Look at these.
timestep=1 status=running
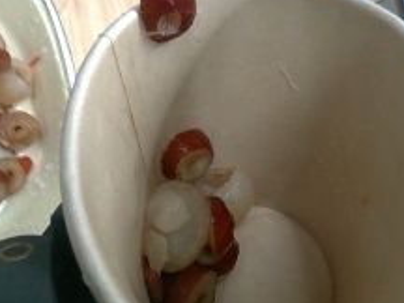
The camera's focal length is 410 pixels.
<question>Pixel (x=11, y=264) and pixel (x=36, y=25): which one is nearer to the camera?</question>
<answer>pixel (x=11, y=264)</answer>
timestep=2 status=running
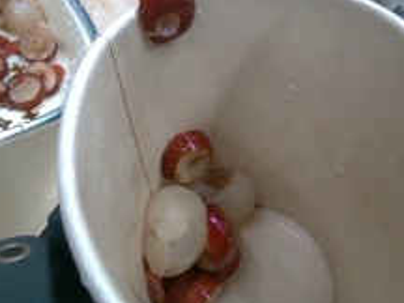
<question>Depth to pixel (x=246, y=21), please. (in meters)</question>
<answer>about 0.106 m</answer>
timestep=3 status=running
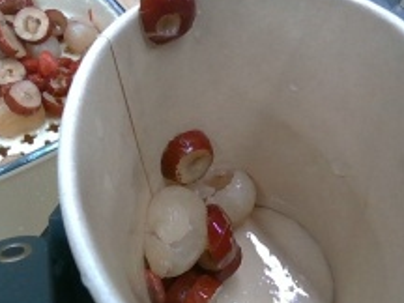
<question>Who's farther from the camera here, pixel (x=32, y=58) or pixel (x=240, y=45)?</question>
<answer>pixel (x=32, y=58)</answer>
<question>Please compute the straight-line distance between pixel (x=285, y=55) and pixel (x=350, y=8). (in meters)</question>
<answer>about 0.027 m</answer>
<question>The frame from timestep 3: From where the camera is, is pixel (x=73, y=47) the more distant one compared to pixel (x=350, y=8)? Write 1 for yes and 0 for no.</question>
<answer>1</answer>
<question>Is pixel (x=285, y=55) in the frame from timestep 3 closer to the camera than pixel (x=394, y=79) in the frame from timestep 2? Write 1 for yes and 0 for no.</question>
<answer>0</answer>
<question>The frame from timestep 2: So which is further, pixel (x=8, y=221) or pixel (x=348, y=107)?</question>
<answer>pixel (x=8, y=221)</answer>
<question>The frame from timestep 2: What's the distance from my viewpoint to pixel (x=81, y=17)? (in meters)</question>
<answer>about 0.196 m</answer>
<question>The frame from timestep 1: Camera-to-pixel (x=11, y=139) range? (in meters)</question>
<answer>about 0.177 m</answer>
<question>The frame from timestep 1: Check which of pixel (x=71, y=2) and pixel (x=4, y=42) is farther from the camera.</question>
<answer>pixel (x=71, y=2)</answer>
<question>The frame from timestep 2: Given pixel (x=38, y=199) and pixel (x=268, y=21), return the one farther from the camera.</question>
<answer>pixel (x=38, y=199)</answer>
